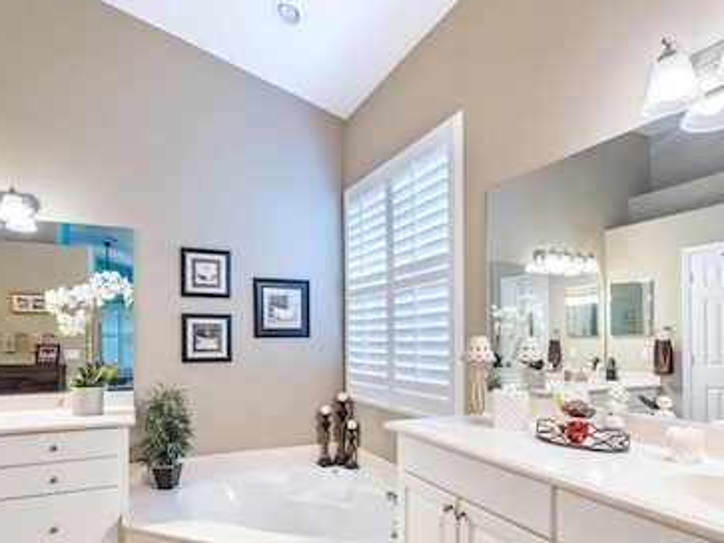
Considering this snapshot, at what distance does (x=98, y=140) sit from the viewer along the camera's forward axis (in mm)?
3258

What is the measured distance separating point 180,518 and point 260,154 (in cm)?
247

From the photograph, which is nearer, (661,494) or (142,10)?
(661,494)

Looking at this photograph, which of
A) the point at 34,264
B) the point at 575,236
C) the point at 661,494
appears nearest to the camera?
the point at 661,494

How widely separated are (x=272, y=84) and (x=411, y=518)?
10.2ft

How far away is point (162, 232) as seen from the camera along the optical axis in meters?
3.37

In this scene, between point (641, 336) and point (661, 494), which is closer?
point (661, 494)

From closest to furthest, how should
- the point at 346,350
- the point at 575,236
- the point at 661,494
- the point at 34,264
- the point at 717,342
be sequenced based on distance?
the point at 661,494 < the point at 717,342 < the point at 575,236 < the point at 34,264 < the point at 346,350

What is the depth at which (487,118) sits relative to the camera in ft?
8.37

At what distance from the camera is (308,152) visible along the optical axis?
3.90m

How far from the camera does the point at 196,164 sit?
351 cm

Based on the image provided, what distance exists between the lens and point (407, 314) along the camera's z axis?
3.06 m

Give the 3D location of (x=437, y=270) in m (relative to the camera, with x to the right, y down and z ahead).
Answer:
(0.41, 0.01, 2.82)

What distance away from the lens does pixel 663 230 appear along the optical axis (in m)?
1.73

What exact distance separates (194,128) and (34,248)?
129 cm

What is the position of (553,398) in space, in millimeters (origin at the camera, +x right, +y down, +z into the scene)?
(770, 525, 2016)

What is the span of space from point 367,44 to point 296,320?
1.87m

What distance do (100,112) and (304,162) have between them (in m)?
1.38

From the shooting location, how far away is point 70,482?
247cm

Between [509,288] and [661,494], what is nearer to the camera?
[661,494]

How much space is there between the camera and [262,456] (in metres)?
3.42

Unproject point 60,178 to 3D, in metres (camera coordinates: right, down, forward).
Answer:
(-1.89, -0.56, 3.14)

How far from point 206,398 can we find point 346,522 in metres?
1.26
